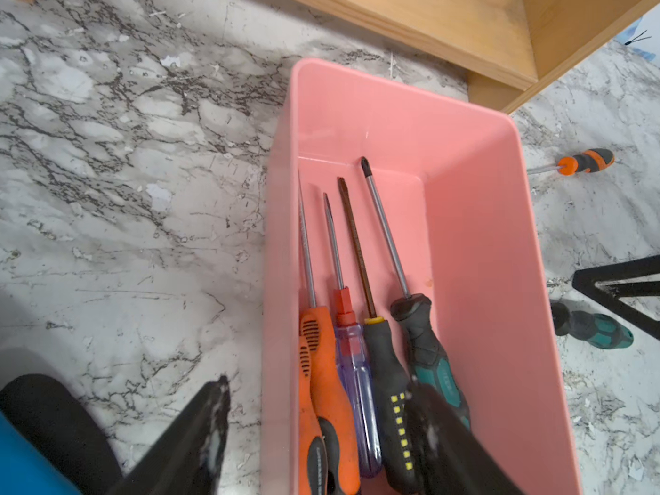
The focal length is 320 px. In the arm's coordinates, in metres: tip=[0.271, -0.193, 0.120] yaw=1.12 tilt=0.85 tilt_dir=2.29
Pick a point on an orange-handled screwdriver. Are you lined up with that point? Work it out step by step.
Orange-handled screwdriver: pixel (586, 162)
Where the gripper would land if lowered straight down: (284, 380)
Error right in the image ≈ 0.365 m
Error up in the image ≈ 0.178 m
Image right, in the arm's axes = (cos(yaw), sin(yaw)) = (cos(1.12), sin(1.12)) = (0.436, 0.900)
Image up, in the arm's axes = (-sin(yaw), cos(yaw)) = (-0.900, 0.436)
Move = error right * image right + error up * image up = 0.365 * (0.436, 0.900) + 0.178 * (-0.900, 0.436) = (-0.001, 0.406) m
New position = tip + move = (0.271, -0.193) + (-0.001, 0.406) = (0.270, 0.213) m
Length of the move = sqrt((-0.001)^2 + 0.406^2) = 0.406 m
Lined up (within 0.02 m)? 0.406 >= 0.02, so no
